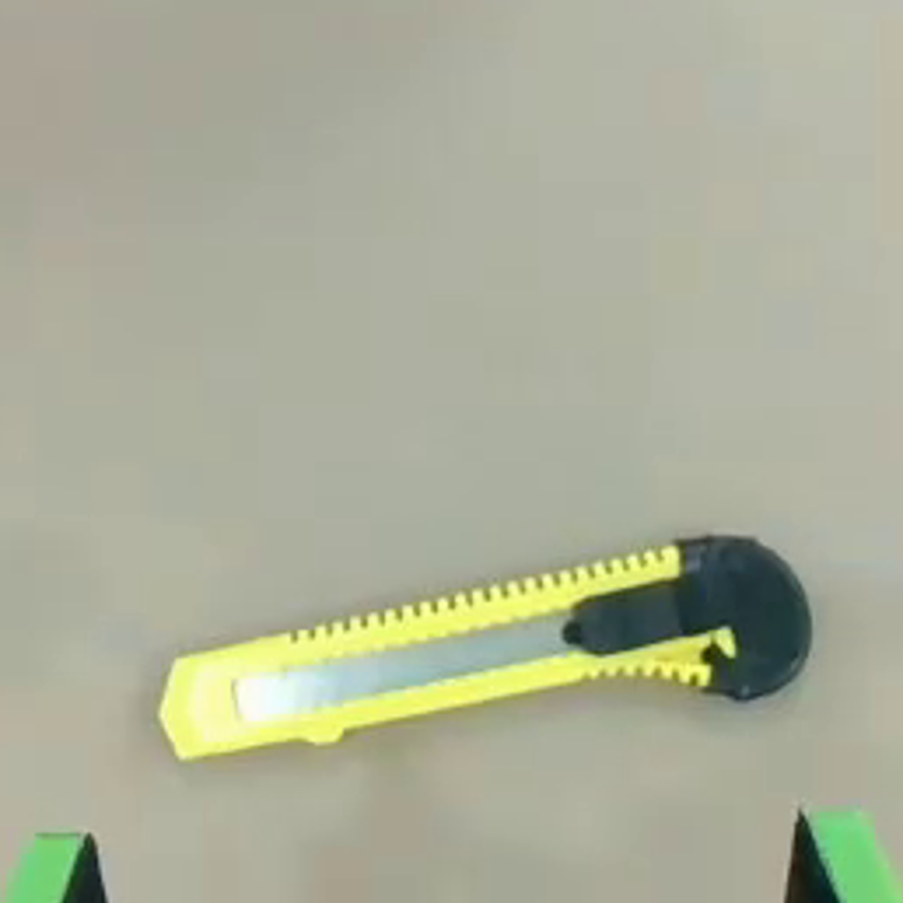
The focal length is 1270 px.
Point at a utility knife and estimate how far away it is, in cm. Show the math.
Location: (477, 649)
Edges: (165, 678), (809, 610)
Size in the image = √((809 − 165)² + (678 − 610)²) = 648 px
Actual size ≈ 14.6 cm
Depth = focal length × actual size ÷ size in the image = 1270 × 14.6 ÷ 648 = 28.6 cm
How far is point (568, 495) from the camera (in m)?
0.290
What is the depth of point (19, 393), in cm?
29.3
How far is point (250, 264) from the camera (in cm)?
29.7
